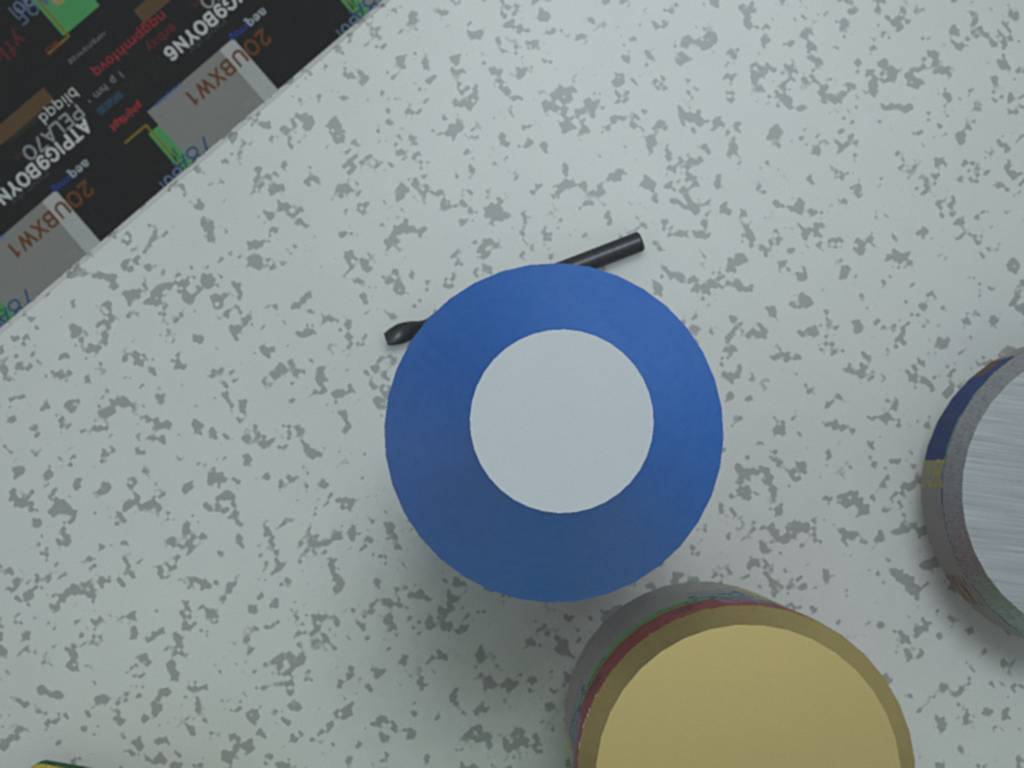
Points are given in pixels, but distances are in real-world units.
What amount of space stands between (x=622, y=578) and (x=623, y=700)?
0.052 metres

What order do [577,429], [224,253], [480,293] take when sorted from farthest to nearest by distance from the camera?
1. [224,253]
2. [480,293]
3. [577,429]

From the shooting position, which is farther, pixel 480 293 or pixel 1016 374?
pixel 1016 374

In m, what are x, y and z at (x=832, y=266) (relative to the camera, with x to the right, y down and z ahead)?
(0.089, -0.033, 0.526)

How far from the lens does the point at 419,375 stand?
0.364 metres

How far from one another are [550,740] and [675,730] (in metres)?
0.114

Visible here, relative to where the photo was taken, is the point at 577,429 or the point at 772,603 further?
the point at 772,603

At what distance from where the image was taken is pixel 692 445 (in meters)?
0.359

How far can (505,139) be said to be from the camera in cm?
52.8

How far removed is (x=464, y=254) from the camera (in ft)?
1.728

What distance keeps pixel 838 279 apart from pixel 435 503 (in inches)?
8.00

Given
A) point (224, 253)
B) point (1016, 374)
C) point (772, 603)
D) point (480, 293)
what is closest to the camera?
point (480, 293)

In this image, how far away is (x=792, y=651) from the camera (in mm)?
411

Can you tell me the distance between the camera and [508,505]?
0.339m

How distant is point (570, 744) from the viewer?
0.462m

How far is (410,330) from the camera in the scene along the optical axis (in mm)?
521

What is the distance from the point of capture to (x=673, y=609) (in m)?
0.441

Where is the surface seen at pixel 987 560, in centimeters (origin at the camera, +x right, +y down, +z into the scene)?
(12.2, 4.5, 48.7)

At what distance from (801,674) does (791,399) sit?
128 mm

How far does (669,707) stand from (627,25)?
0.208 meters

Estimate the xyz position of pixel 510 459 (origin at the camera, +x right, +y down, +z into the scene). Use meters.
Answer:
(0.000, 0.012, 0.310)

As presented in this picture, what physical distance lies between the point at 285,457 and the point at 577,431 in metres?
0.226
